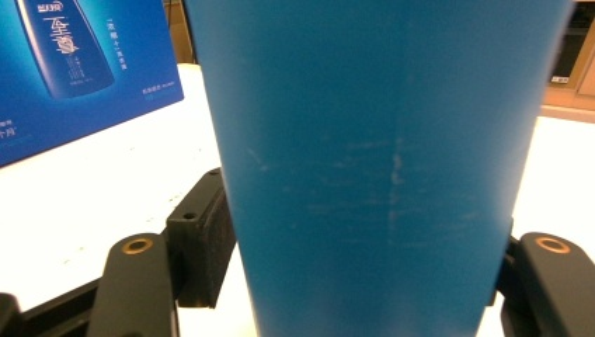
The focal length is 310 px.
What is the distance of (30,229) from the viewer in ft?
0.710

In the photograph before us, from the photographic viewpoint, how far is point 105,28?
33.7cm

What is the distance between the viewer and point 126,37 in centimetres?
35.7

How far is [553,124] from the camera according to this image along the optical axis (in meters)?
0.308

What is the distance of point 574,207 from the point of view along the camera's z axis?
7.98 inches

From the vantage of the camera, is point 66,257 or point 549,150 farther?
point 549,150

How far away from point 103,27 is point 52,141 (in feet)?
0.447

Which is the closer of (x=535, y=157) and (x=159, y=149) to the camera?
(x=535, y=157)

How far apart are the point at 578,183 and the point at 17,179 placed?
1.539ft

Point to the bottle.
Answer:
[365,174]

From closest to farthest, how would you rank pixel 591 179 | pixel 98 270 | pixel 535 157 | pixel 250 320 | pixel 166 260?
pixel 166 260, pixel 250 320, pixel 98 270, pixel 591 179, pixel 535 157

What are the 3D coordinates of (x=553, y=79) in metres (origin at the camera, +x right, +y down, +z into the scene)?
(1.589, -0.549, 1.876)

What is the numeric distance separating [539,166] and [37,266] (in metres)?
0.367

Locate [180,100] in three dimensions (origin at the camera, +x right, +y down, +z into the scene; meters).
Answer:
(-0.169, -0.098, 0.441)

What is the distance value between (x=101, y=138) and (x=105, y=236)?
18.6 cm

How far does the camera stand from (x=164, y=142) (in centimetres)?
32.5

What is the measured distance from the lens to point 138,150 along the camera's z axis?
31.4 cm

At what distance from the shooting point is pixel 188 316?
0.153 metres
